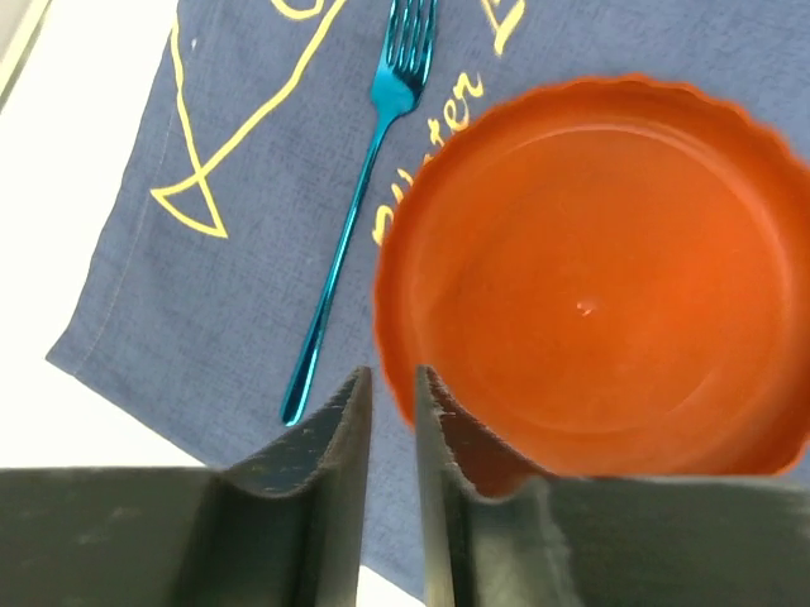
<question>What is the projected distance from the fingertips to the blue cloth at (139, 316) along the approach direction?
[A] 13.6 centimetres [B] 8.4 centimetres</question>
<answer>B</answer>
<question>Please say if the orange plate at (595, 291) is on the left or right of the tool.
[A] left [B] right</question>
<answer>B</answer>
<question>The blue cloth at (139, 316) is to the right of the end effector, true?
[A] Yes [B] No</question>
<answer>B</answer>
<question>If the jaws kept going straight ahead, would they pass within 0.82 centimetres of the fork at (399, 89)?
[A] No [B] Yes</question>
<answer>A</answer>
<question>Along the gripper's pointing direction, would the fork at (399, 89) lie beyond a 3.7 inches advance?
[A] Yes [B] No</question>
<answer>A</answer>
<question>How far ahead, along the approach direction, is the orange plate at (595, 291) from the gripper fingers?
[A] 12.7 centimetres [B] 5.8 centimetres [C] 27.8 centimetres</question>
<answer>B</answer>
